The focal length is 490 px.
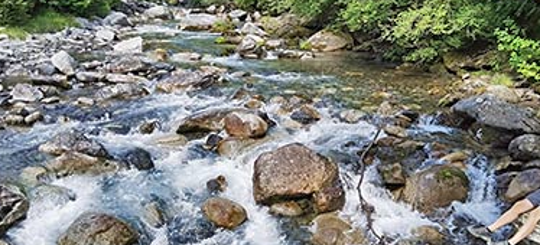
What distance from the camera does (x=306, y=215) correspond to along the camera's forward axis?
23.4 ft

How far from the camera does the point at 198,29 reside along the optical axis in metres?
26.4

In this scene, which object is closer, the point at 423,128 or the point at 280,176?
the point at 280,176

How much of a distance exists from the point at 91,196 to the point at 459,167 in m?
5.91

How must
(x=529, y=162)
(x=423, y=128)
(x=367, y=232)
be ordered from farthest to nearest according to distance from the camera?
(x=423, y=128)
(x=529, y=162)
(x=367, y=232)

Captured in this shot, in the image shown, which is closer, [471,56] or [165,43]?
[471,56]

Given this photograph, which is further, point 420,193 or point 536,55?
point 536,55

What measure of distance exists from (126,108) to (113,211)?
5040mm

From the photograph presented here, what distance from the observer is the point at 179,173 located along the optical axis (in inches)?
327

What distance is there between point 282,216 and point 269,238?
0.55 m

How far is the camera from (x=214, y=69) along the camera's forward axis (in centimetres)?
1492

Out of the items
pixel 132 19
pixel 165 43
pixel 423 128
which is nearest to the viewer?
pixel 423 128

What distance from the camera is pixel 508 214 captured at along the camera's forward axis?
221 inches

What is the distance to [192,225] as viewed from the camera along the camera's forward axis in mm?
6892

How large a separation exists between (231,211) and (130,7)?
28.7 meters

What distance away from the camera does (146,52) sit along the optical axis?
1835 cm

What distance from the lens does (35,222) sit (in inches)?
259

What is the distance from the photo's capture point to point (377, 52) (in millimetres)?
18930

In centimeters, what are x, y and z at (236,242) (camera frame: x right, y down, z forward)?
(-45, 162, 653)

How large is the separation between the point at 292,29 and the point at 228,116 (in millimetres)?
14710

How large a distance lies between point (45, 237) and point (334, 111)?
692cm

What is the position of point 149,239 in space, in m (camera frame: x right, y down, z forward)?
(-1.61, 1.58, 6.54)

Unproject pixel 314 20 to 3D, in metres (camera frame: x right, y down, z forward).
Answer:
(2.12, -4.85, 23.65)
